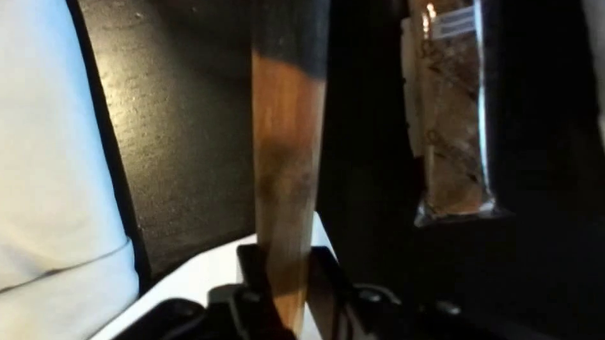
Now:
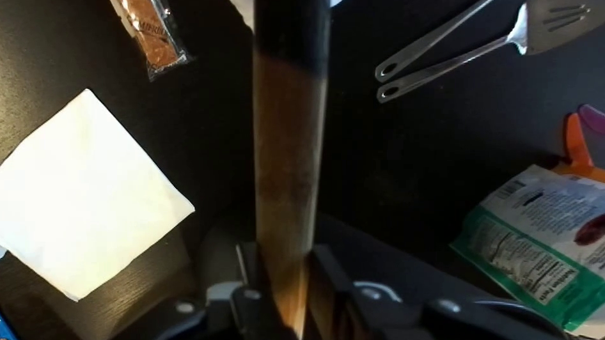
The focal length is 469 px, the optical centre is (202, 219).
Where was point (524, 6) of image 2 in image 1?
out of view
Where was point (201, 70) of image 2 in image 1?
[499, 228]
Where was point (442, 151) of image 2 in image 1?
out of view
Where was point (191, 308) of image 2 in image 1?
on the gripper
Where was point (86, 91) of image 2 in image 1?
[311, 213]
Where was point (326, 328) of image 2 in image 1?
on the gripper
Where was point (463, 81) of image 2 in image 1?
out of view
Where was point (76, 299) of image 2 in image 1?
out of view
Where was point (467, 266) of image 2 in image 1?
out of view
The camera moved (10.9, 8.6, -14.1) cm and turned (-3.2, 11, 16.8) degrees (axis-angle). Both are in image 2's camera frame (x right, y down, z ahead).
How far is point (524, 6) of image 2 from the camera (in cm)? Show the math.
In image 1: out of view, so can't triangulate
Depth by eye ≈ 47.5 cm
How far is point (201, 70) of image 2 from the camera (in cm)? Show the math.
In image 1: (499, 228)
Lens distortion: small
Corrected for the turn = (499, 228) rotated by (3.2, -11, -16.8) degrees = (375, 136)
Disparity in x = 375 − 201 = 174 px
Pixels from centre = 375 − 202 = 173 px
Depth = (focal length × move right − pixels from centre × move ahead) / disparity = (469 × 10.9 − 173 × (-14.1)) / 174 = (5112.1 − (-2439.3)) / 174 = 7551.4 / 174 = 43.4 cm
